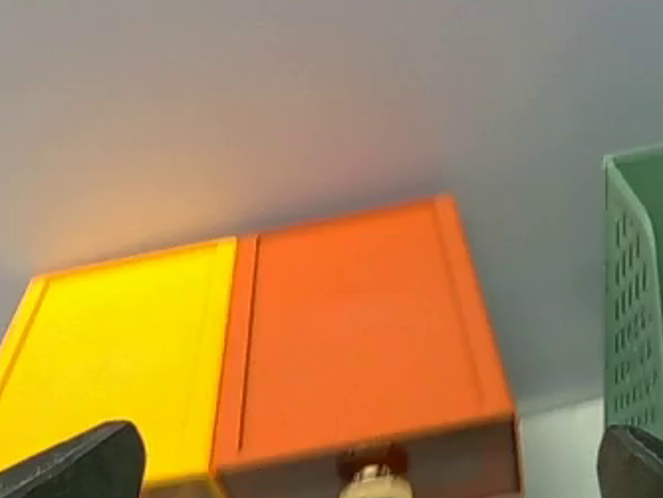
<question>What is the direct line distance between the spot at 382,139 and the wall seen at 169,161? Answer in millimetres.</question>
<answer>approx 152 mm</answer>
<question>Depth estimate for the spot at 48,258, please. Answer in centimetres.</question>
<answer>Estimated at 60.8 cm.</answer>
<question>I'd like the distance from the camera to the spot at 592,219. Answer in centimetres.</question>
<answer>Roughly 62.2 cm.</answer>
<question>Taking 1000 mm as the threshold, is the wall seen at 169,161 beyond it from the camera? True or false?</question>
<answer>False.</answer>
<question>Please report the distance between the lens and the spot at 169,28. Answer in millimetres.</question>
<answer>528 mm, roughly.</answer>
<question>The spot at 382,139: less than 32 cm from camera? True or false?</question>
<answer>False.</answer>
